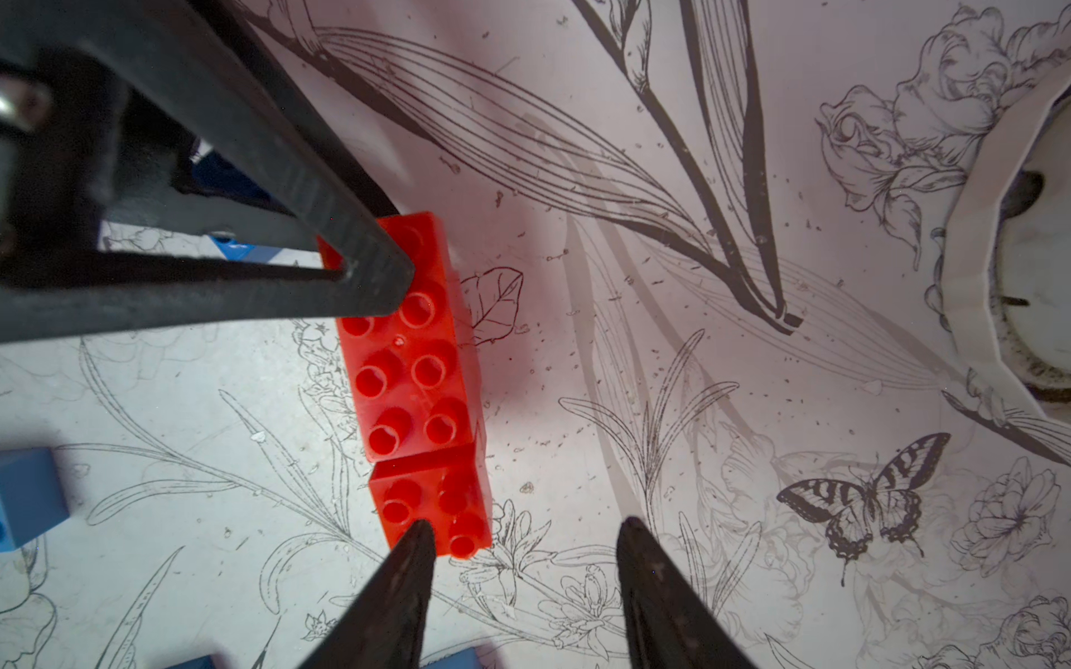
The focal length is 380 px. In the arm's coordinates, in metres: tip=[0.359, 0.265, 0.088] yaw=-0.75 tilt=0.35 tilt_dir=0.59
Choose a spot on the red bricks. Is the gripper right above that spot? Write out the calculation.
Red bricks: at (414, 370)
Going straight down, the gripper lands at: (514, 424)
Gap right in the image ≈ -0.030 m
Gap up in the image ≈ 0.039 m
Image right, in the arm's axes = (cos(yaw), sin(yaw)) = (cos(-0.75), sin(-0.75)) = (0.732, -0.682)
Image up, in the arm's axes = (-sin(yaw), cos(yaw)) = (0.682, 0.732)
Move = gap right × image right + gap up × image up = -0.030 × (0.732, -0.682) + 0.039 × (0.682, 0.732) = (0.005, 0.049) m
New position = tip + move = (0.359, 0.265) + (0.005, 0.049) = (0.364, 0.314) m
Distance to move = √(0.005² + 0.049²) = 0.049 m
Lined up (within 0.02 m)? 0.049 ≥ 0.02, so no
